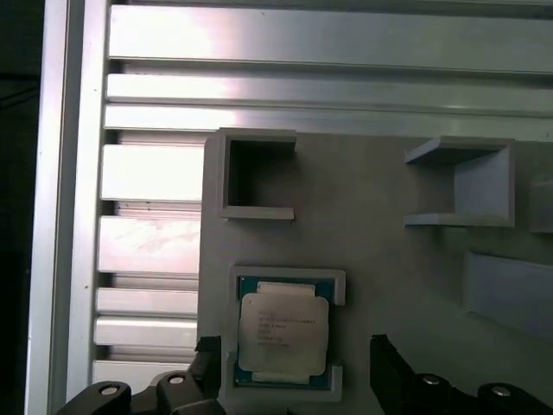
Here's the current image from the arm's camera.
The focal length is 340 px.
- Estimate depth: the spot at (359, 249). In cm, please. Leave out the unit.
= 18.3
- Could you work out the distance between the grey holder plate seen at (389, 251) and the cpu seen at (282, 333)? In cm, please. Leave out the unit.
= 7.0
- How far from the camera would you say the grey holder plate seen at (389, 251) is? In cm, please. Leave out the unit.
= 18.3
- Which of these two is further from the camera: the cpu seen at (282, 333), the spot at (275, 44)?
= spot at (275, 44)
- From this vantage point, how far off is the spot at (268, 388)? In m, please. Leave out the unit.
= 0.169
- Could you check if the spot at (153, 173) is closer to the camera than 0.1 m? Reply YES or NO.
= NO
